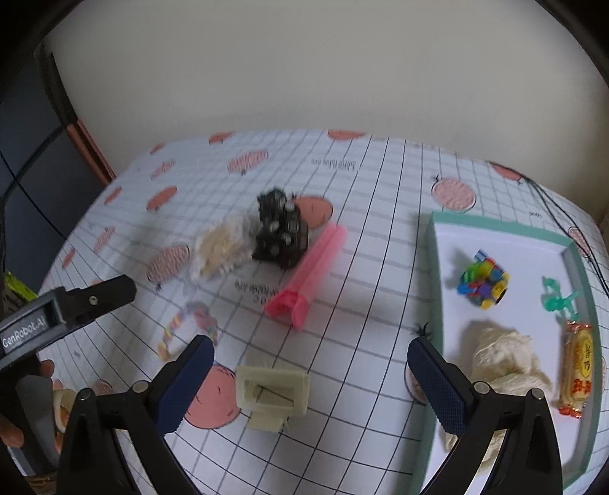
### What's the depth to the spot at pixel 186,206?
About 32.5 cm.

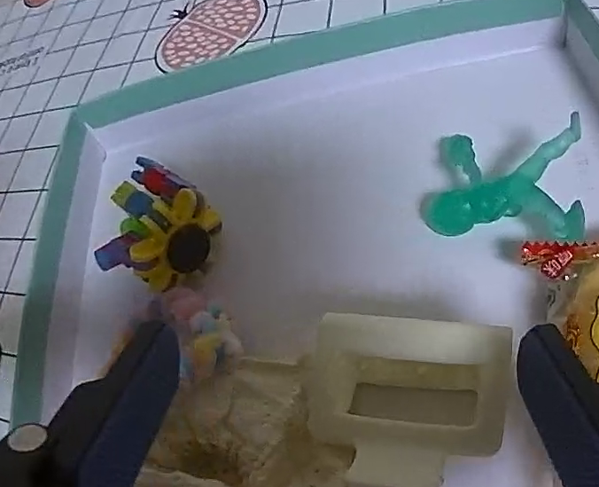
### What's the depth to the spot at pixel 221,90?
About 23.1 cm.

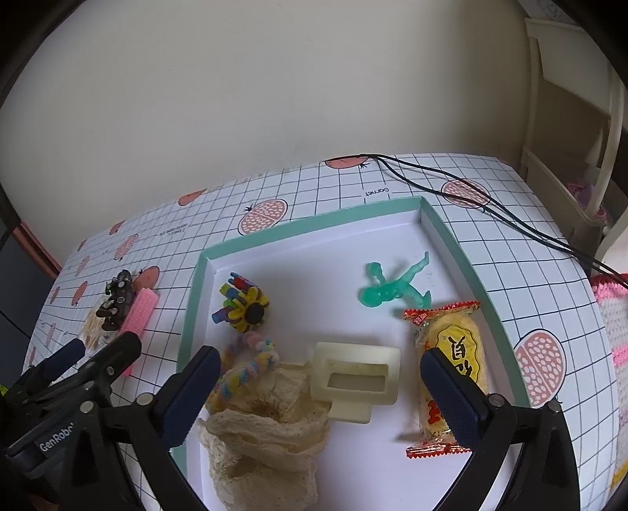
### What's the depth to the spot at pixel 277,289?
About 21.3 cm.

